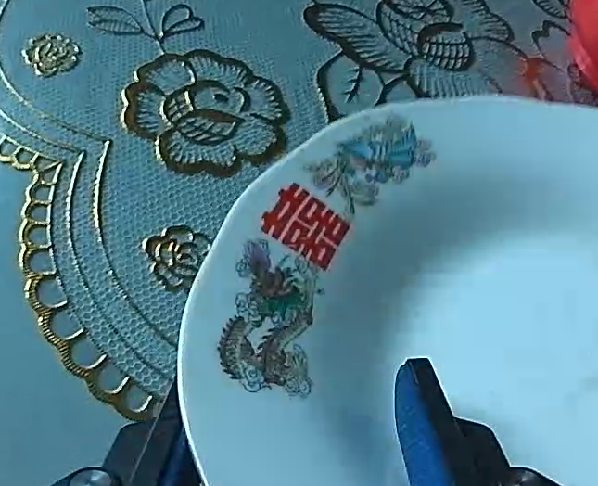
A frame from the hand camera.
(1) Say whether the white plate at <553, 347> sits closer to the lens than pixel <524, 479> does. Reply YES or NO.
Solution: NO
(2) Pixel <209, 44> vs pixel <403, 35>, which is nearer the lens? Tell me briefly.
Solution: Of pixel <403, 35> and pixel <209, 44>, the one nearer the lens is pixel <209, 44>.
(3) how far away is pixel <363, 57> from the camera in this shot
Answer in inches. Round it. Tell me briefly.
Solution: The camera sees pixel <363, 57> at a depth of 9 inches.
